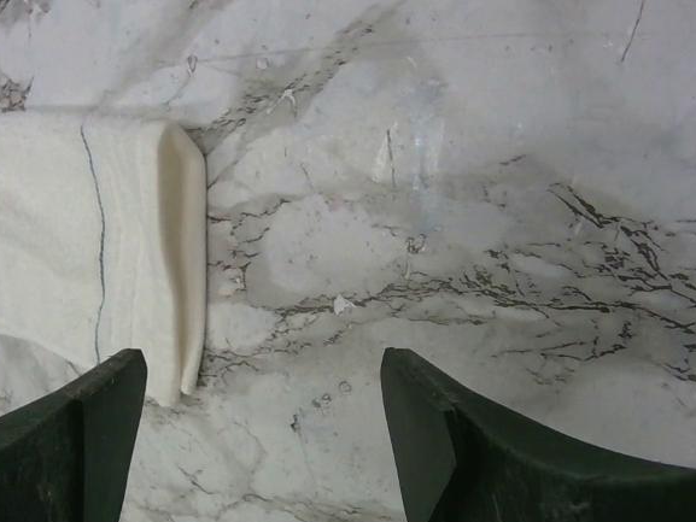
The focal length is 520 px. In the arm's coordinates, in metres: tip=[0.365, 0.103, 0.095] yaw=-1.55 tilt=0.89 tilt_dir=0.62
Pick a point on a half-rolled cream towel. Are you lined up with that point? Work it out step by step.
Half-rolled cream towel: at (16, 222)
Spot straight below the gripper: (382, 308)
Gap right in the image ≈ -0.261 m
Gap up in the image ≈ 0.029 m
Image right, in the arm's axes = (cos(yaw), sin(yaw)) = (cos(-1.55), sin(-1.55)) = (0.021, -1.000)
Image up, in the arm's axes = (-sin(yaw), cos(yaw)) = (1.000, 0.021)
Move = gap right × image right + gap up × image up = -0.261 × (0.021, -1.000) + 0.029 × (1.000, 0.021) = (0.024, 0.262) m
New position = tip + move = (0.365, 0.103) + (0.024, 0.262) = (0.389, 0.365) m
Length of the move = √(0.024² + 0.262²) = 0.263 m
Lined up (within 0.02 m)? 0.263 ≥ 0.02, so no
